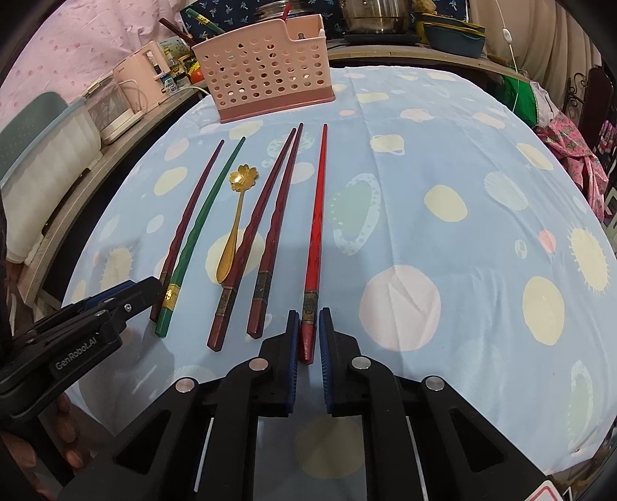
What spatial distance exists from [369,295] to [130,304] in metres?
0.14

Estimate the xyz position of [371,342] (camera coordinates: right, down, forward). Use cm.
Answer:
(3.1, 4.2, 11.4)

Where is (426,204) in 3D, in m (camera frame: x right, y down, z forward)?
(0.083, -0.039, 0.153)

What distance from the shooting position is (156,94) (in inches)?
21.01

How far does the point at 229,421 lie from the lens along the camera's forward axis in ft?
0.16

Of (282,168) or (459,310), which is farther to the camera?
(282,168)

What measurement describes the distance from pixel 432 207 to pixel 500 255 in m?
0.06

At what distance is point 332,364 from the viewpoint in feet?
0.25

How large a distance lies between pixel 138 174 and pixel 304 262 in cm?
35.0

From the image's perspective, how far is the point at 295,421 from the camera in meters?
0.10

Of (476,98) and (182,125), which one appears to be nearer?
(476,98)

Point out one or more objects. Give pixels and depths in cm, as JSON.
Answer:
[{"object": "dark red chopstick", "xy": [175, 245], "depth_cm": 18.0}, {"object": "bright red chopstick", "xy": [316, 239], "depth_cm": 15.4}, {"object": "pink perforated utensil holder", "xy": [266, 69], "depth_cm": 25.0}, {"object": "gold flower-bowled spoon", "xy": [227, 258], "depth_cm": 16.2}]

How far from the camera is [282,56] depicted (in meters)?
0.23

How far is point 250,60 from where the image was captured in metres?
0.23

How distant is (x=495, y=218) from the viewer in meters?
0.14

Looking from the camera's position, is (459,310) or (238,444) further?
(459,310)

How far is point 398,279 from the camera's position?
12.9cm

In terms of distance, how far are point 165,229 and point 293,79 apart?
26.4 cm
